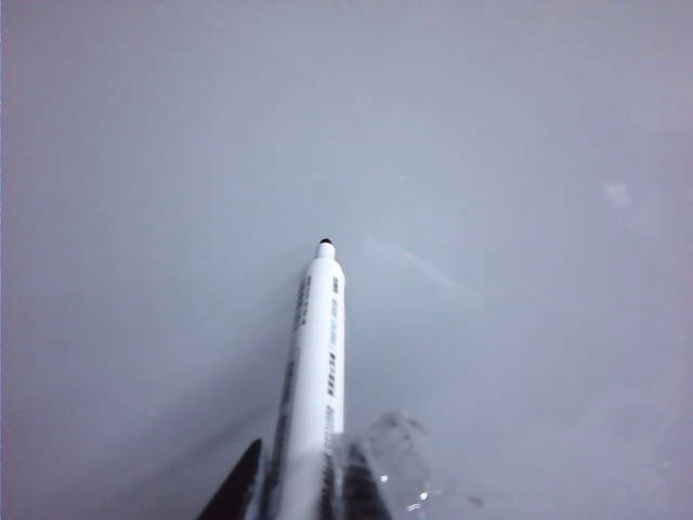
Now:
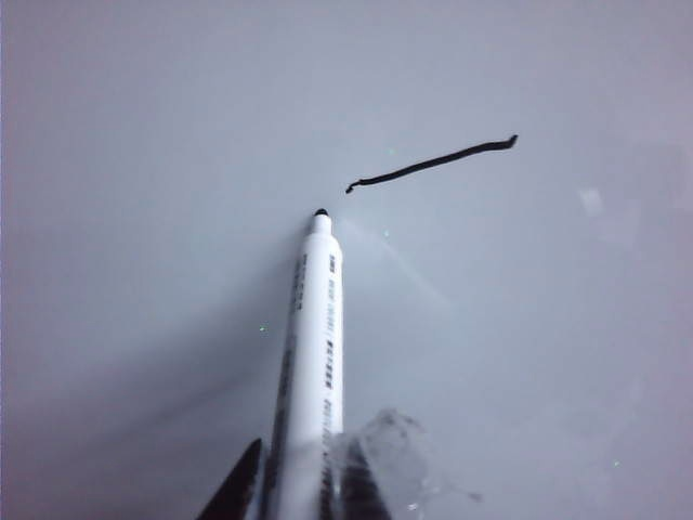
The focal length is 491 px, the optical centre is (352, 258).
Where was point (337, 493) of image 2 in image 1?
on the gripper
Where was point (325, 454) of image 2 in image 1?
moved
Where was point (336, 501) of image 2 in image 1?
on the gripper
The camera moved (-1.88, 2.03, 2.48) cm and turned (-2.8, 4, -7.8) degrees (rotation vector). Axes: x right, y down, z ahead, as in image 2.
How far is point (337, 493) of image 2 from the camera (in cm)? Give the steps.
In image 1: it moves with the camera, so can't triangulate
Depth by eye ≈ 8.2 cm
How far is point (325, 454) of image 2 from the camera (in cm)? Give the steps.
In image 1: it moved, so can't triangulate
Depth by eye ≈ 9.4 cm
